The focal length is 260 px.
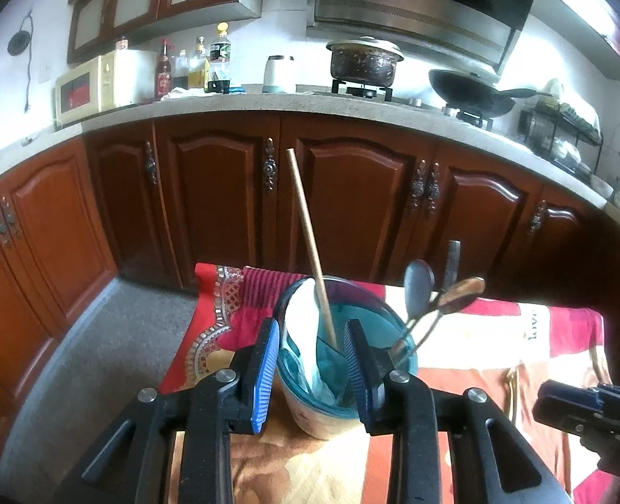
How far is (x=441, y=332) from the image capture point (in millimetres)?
332

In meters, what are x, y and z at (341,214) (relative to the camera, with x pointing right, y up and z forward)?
(0.088, 0.105, 0.741)

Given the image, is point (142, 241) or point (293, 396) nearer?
point (293, 396)

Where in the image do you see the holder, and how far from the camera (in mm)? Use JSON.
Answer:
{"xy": [313, 417], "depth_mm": 172}

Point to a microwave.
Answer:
[95,86]

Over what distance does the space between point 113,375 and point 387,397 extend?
1.05m

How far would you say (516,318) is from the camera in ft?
1.08

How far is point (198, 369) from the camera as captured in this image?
0.949 ft

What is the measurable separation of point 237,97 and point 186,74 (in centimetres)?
49.7

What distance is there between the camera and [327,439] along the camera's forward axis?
8.92 inches

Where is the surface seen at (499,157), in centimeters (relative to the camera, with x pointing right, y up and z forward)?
(51.9, 26.8, 55.3)

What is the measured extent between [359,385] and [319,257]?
75.4cm

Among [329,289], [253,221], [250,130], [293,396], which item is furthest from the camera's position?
[253,221]

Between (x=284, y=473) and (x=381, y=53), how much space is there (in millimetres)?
946

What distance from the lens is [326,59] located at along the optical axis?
0.94 metres

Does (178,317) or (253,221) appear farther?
(178,317)

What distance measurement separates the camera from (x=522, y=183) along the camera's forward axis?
1.887 feet

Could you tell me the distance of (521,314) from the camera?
331mm

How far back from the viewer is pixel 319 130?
61.4 cm
